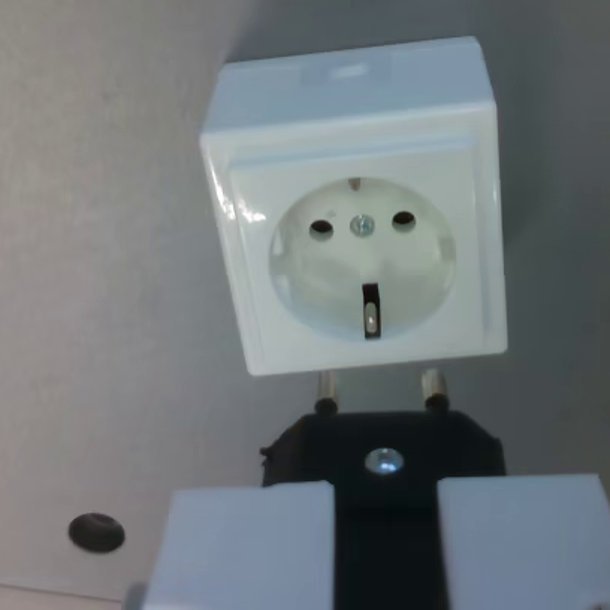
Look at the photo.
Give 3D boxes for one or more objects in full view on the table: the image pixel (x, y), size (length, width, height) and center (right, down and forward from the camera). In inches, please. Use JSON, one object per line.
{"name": "white power socket", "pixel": [355, 193], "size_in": [2.3, 2.3, 2.0], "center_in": [0.5, -1.0, 8.1]}

